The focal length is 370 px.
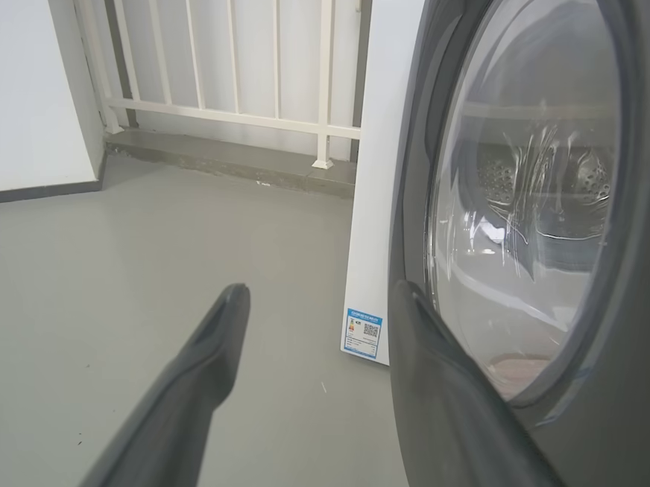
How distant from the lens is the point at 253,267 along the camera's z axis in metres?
1.013

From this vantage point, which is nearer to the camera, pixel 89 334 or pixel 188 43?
pixel 89 334

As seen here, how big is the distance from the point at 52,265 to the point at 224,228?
0.492m

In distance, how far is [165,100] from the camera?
1.480 m

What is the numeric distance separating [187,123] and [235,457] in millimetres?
1398

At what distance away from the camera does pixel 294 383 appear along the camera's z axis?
0.710 metres

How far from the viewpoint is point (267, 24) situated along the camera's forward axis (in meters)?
1.175

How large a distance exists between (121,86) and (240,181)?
694mm

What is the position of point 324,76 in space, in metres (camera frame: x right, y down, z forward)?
(-0.001, -0.529, 1.135)

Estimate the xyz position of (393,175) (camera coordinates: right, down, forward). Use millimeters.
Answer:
(99, -98, 525)

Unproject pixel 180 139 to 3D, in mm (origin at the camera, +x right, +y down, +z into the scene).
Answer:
(-658, -472, 1628)

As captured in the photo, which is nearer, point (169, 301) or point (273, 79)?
point (169, 301)

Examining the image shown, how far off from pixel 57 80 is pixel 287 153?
0.862 meters

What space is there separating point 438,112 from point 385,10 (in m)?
0.141

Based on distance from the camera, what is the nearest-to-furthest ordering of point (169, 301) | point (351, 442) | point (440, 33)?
point (440, 33)
point (351, 442)
point (169, 301)

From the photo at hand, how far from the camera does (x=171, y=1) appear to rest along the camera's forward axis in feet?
4.128

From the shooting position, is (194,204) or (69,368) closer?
(69,368)

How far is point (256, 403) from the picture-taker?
668 mm

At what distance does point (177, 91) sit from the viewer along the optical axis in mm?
1453

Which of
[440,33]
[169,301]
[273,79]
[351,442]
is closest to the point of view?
[440,33]

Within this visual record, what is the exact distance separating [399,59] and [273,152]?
1.089m

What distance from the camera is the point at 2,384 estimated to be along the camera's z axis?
675 mm

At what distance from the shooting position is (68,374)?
2.296 feet
